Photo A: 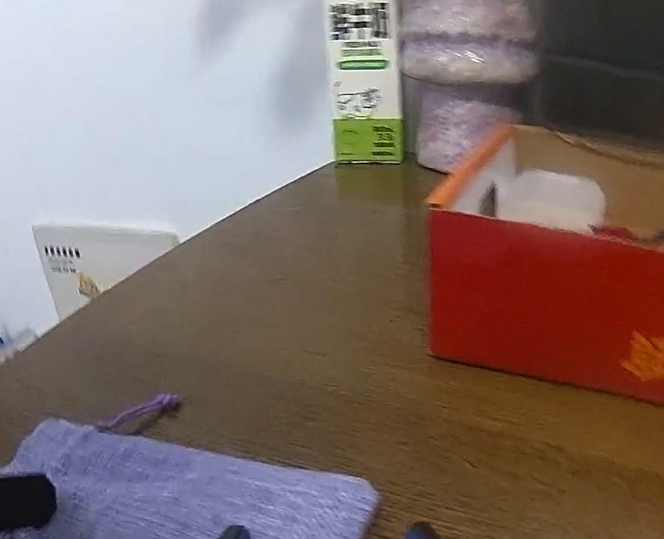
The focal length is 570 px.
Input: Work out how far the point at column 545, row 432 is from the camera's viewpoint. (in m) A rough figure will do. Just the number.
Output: 0.20
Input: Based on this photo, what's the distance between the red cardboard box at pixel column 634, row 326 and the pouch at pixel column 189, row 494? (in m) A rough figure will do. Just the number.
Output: 0.18
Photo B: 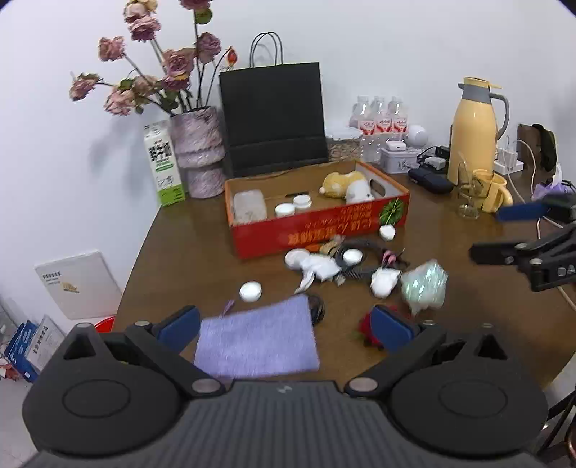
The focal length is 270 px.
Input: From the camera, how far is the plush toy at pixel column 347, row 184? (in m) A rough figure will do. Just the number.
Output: 0.58
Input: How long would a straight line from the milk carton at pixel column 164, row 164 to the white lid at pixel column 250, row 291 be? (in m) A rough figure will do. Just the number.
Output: 0.48
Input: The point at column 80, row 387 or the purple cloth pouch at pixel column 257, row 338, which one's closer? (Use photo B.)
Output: point at column 80, row 387
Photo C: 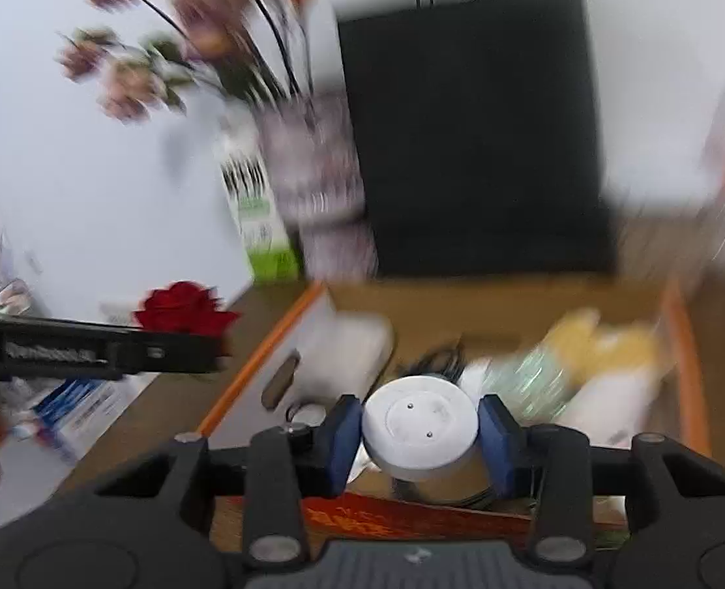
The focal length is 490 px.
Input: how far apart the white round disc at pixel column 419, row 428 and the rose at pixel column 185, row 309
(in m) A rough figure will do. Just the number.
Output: 0.15
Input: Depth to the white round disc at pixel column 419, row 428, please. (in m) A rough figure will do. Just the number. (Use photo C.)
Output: 0.13
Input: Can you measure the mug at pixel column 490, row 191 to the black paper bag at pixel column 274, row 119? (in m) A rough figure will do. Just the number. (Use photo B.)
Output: 0.56
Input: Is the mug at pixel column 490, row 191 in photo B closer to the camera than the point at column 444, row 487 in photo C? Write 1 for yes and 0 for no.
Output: 0
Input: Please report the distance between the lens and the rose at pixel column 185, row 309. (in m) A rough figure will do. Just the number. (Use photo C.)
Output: 0.24
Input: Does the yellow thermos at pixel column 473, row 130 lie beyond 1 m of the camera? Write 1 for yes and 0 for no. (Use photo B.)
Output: 0
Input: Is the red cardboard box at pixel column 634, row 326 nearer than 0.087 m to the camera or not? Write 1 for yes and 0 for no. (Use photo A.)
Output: 0
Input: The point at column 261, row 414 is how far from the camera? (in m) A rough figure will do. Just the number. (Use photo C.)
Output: 0.39
